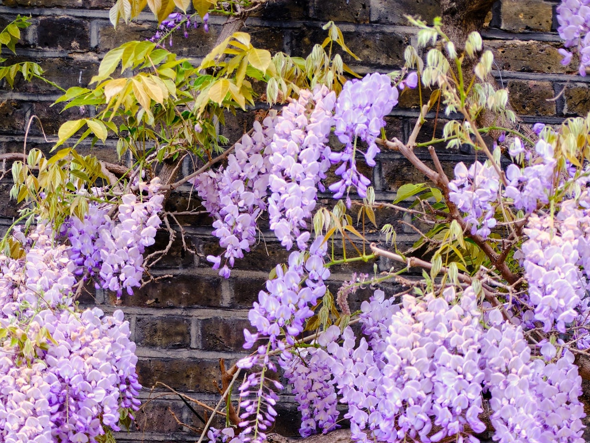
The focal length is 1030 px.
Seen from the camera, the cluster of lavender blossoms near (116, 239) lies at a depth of one hundred seventy-seven centimetres.
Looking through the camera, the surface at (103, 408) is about one hundred sixty-five centimetres away.
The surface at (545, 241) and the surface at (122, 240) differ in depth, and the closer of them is the surface at (545, 241).
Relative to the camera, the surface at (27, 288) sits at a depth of one hundred seventy-one centimetres.
